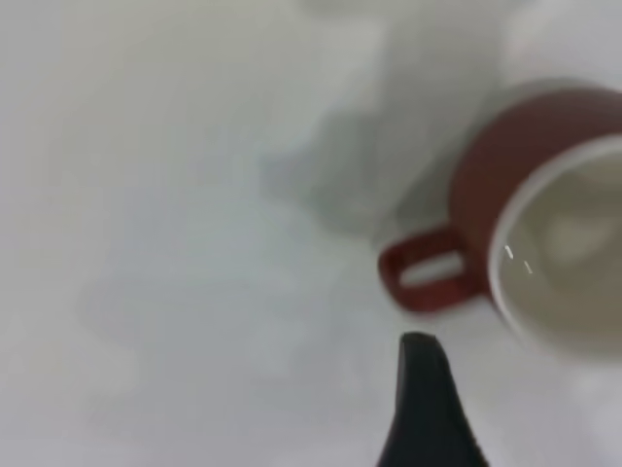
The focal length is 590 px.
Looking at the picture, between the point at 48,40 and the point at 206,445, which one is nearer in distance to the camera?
the point at 48,40

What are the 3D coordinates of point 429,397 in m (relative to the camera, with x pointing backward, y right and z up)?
(-0.099, 0.019, -0.026)

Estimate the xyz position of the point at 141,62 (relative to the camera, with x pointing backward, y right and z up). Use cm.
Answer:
(-28.7, -8.4, 8.5)

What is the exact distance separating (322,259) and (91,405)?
169mm

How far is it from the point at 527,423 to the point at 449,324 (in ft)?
0.24

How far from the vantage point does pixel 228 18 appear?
0.905 ft

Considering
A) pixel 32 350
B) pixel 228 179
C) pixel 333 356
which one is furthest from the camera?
pixel 32 350

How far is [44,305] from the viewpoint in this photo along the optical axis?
34.0 centimetres

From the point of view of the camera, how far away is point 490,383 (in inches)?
12.71

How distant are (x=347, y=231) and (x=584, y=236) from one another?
110 millimetres

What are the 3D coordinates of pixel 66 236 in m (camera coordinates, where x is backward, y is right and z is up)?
(-0.324, -0.135, 0.002)

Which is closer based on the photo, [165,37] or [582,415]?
[165,37]

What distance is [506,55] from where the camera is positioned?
26.8 cm

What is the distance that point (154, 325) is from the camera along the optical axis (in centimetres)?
33.4

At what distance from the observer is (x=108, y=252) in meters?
0.32

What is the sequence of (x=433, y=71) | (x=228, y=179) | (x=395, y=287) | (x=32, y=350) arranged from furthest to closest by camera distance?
(x=32, y=350)
(x=228, y=179)
(x=433, y=71)
(x=395, y=287)

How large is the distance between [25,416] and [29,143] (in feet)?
0.56

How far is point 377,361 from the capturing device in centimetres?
32.6

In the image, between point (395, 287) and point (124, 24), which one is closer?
point (395, 287)

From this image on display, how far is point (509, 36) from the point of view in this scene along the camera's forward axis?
0.872 feet

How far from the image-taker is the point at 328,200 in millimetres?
297

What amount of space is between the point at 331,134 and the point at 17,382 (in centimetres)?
24.2

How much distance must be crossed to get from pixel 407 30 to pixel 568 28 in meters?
0.07
